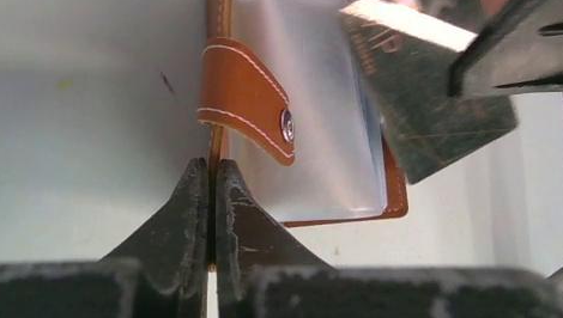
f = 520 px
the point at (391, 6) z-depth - 7.7 inches
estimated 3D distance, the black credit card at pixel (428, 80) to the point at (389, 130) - 1.0 inches
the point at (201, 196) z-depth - 4.5 inches
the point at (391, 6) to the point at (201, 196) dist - 4.8 inches
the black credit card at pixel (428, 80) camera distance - 8.3 inches
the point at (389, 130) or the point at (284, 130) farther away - The point at (389, 130)
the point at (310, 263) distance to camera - 3.3 inches
